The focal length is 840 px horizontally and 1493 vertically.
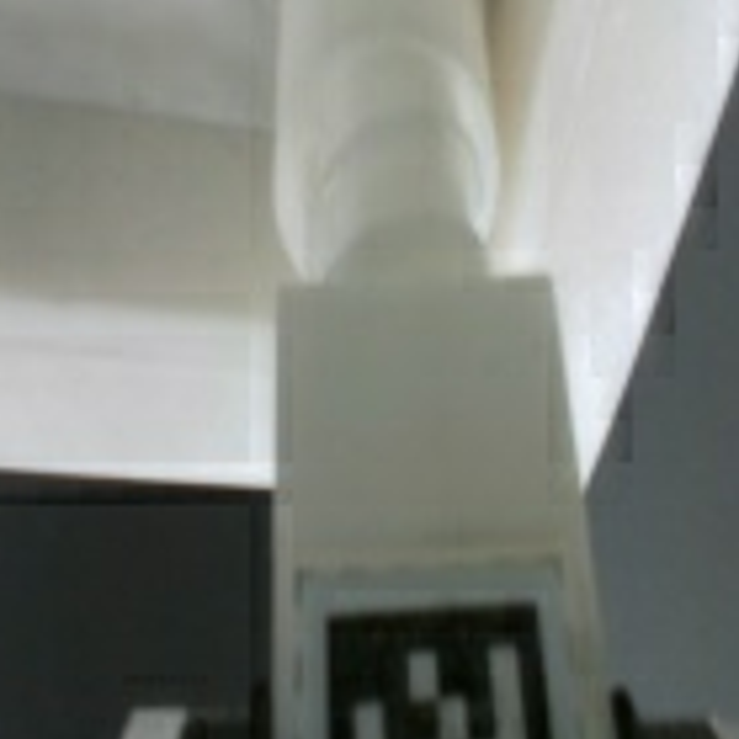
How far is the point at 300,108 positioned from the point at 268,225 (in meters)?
0.030

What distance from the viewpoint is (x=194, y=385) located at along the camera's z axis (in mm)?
144

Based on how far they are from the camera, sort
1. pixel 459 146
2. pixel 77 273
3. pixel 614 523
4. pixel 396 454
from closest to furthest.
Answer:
pixel 396 454, pixel 459 146, pixel 77 273, pixel 614 523

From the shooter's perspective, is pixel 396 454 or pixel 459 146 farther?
pixel 459 146

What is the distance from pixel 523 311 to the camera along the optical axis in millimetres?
82

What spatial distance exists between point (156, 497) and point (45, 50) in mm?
82

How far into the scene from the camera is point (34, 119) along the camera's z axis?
0.479 ft

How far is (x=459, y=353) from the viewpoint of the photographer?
0.266ft

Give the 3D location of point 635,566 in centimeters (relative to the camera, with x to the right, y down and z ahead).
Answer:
(7.4, 3.1, 23.2)

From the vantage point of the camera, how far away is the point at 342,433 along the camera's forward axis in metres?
0.079

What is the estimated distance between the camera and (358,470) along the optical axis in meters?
0.078

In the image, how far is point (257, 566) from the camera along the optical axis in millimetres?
225

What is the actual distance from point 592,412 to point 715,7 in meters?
0.052

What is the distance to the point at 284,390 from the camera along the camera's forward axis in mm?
81

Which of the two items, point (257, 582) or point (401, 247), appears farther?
point (257, 582)

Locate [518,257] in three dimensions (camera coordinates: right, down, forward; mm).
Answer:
(24, -10, 133)

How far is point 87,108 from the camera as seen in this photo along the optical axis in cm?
14.8

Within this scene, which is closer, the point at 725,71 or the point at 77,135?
the point at 725,71

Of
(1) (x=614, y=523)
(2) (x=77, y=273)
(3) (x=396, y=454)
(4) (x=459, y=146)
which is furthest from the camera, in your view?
(1) (x=614, y=523)

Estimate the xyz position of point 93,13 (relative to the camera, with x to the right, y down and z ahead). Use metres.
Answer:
(-0.046, -0.033, 0.140)

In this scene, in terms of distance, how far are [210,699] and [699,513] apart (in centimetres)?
14.4

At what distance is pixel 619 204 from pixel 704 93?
1.6 centimetres

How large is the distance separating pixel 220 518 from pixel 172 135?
3.09 inches
